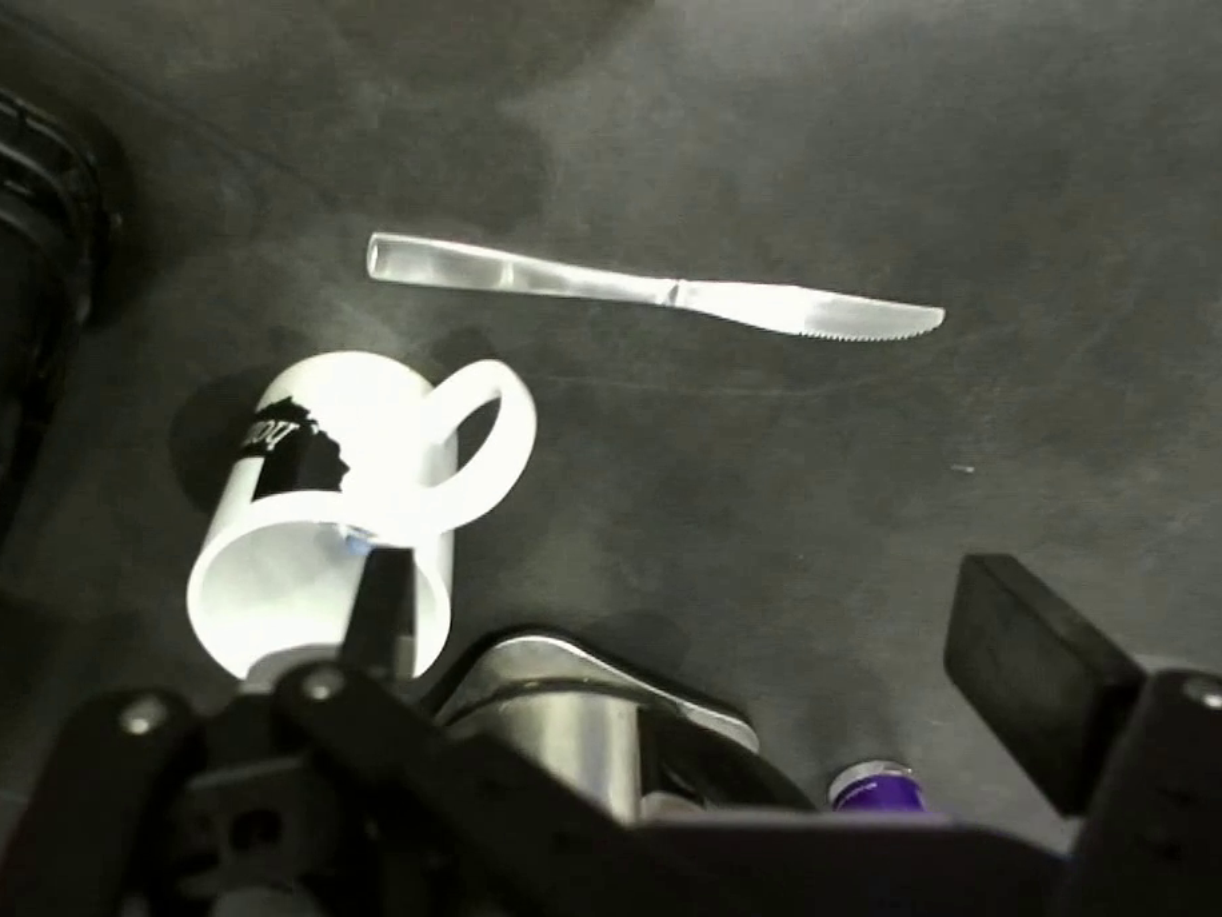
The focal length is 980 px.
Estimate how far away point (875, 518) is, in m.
0.429
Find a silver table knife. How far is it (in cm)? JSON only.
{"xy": [587, 283], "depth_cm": 36.8}
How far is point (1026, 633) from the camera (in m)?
0.138
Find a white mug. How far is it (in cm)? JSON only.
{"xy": [304, 459], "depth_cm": 31.6}
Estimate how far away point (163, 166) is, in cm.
34.4
